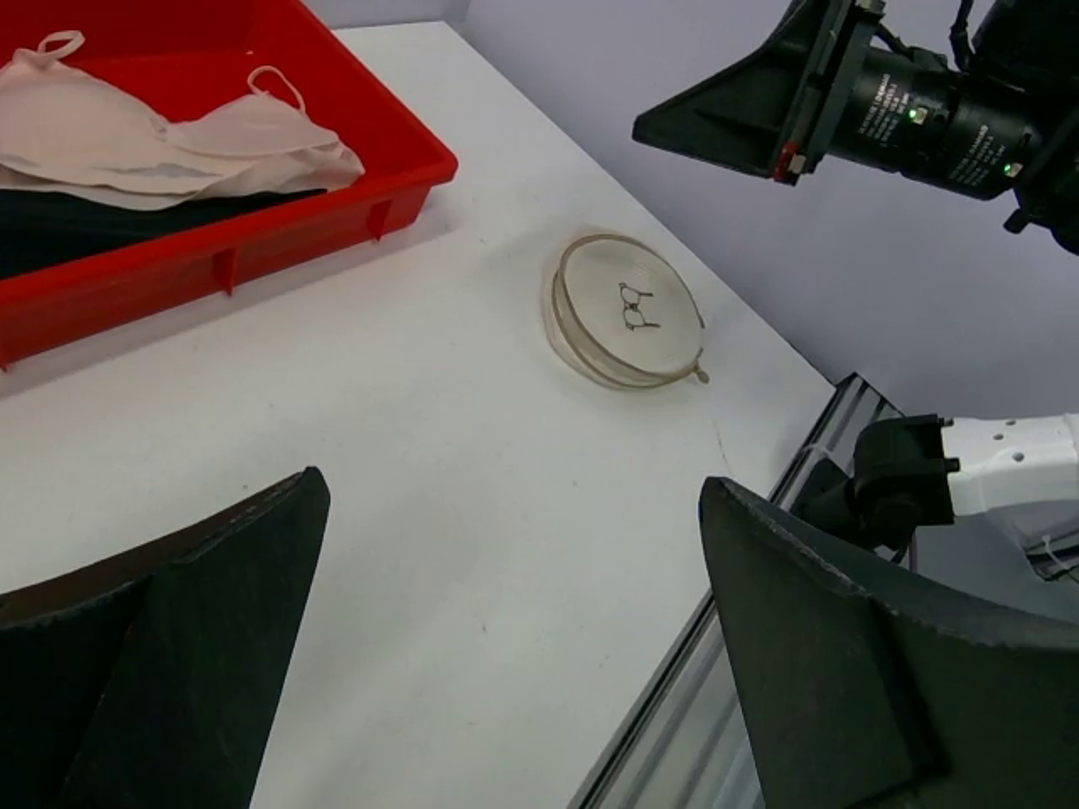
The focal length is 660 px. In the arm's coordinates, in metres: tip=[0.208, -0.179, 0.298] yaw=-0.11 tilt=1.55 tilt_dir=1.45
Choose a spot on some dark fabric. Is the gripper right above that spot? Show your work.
Dark fabric: pixel (51, 228)
Going straight down, the gripper lands at: (305, 737)
Error right in the picture ≈ -0.224 m
Error up in the picture ≈ 0.263 m
Picture right, in the arm's axes = (cos(yaw), sin(yaw)) = (cos(-0.11), sin(-0.11)) = (0.994, -0.110)
Picture up, in the arm's axes = (-sin(yaw), cos(yaw)) = (0.110, 0.994)
Move = error right · picture right + error up · picture up = -0.224 · (0.994, -0.110) + 0.263 · (0.110, 0.994) = (-0.194, 0.286) m
Target = tip + move = (0.208, -0.179) + (-0.194, 0.286) = (0.014, 0.107) m
Length of the move = √((-0.194)² + 0.286²) = 0.346 m
Lined up (within 0.02 m)? 0.346 ≥ 0.02, so no
